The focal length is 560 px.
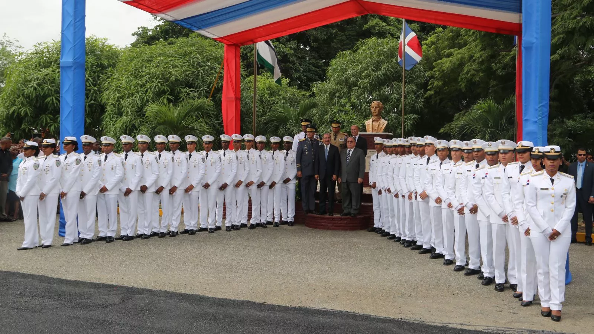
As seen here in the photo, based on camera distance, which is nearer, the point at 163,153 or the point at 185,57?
the point at 163,153

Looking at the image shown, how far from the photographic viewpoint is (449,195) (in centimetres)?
769

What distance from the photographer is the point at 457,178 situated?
24.4 feet

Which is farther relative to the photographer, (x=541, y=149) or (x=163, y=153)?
(x=163, y=153)

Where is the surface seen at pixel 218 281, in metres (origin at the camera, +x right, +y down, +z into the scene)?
(-0.90, 1.32, 6.42)

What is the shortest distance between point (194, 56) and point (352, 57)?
5.90m

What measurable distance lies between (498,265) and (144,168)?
6135mm

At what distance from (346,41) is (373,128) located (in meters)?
15.9

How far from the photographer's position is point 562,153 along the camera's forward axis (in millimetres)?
14156

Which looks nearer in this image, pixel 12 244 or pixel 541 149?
pixel 541 149

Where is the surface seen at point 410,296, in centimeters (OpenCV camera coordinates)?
(120, 137, 591)

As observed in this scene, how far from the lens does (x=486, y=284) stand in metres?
6.62

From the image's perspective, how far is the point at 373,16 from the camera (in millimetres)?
27594

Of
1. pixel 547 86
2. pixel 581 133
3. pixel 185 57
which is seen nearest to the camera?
pixel 547 86

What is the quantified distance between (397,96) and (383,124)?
6.80m

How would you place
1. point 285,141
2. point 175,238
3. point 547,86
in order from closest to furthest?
point 547,86 → point 175,238 → point 285,141

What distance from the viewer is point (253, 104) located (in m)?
13.6

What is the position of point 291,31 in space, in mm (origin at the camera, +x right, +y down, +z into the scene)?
(-124, -3020, 12422)

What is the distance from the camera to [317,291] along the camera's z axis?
19.9 feet

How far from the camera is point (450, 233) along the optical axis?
7.81 m

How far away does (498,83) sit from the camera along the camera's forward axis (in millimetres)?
16875

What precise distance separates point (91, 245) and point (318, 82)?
16745mm

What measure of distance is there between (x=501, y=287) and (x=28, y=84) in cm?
1732
